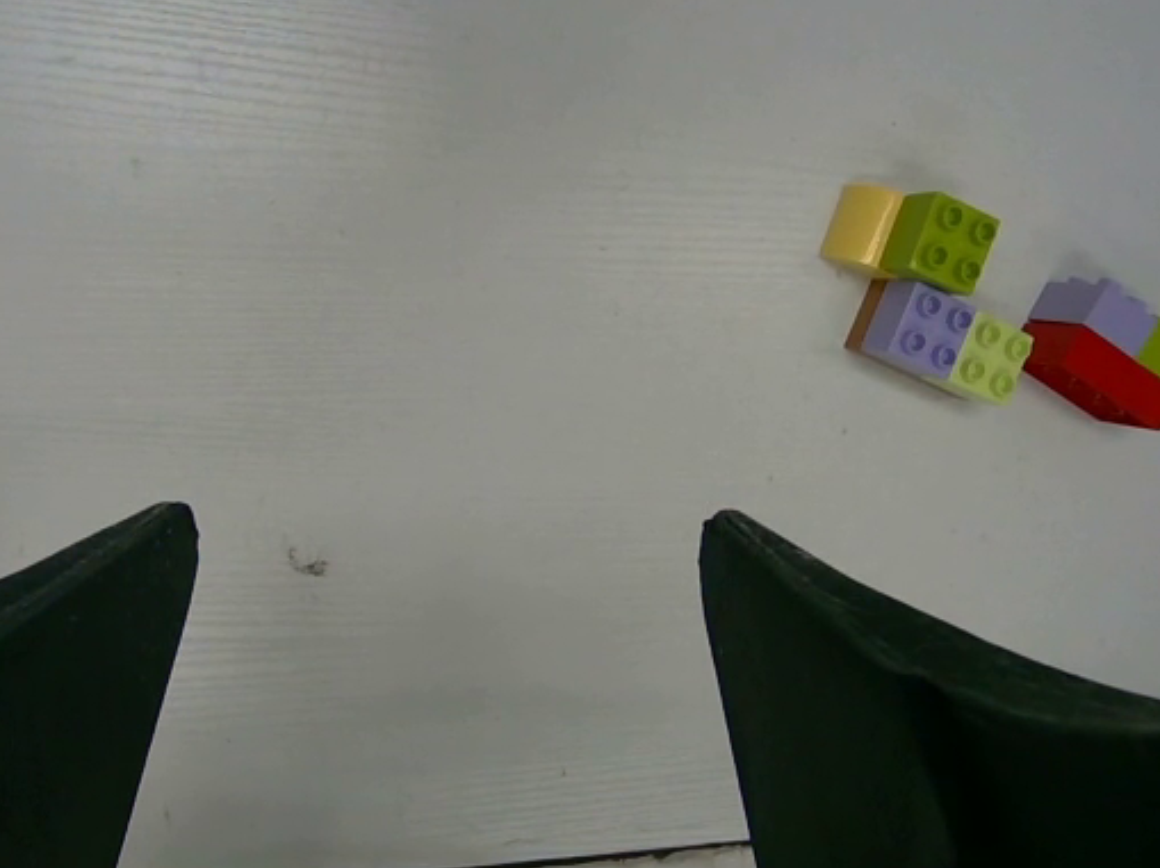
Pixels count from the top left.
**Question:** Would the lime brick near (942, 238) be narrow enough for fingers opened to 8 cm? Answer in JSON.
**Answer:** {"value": true}

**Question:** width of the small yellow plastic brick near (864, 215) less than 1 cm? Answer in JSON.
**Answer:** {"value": false}

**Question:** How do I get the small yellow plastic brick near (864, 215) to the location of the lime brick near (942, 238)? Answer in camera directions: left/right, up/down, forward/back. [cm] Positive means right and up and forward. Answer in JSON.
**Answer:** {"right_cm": 2.2, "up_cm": -1.3, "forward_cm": -1.7}

